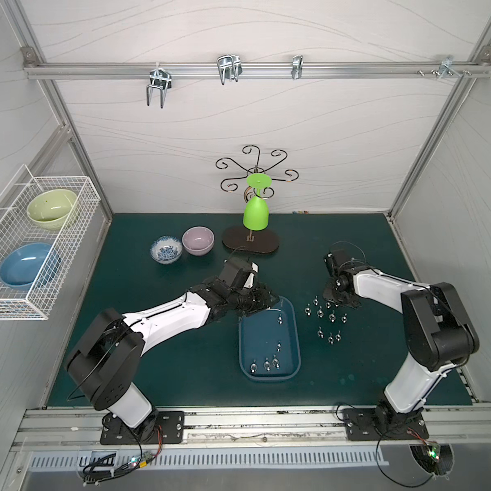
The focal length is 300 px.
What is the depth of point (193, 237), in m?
1.098
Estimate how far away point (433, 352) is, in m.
0.484
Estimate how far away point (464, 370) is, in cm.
89.5
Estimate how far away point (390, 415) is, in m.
0.664
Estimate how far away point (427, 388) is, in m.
0.574
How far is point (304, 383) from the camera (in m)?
0.822
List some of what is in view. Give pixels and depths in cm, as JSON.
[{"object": "teal plastic storage box", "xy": [270, 338], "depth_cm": 89.6}, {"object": "blue patterned small bowl", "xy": [165, 250], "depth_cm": 110.4}, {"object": "black metal cup stand", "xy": [255, 236], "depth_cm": 113.7}, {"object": "green plastic goblet", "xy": [256, 209], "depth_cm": 92.7}, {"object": "aluminium front base rail", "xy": [327, 424], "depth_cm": 77.1}, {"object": "pink bowl", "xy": [199, 241], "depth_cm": 110.3}]
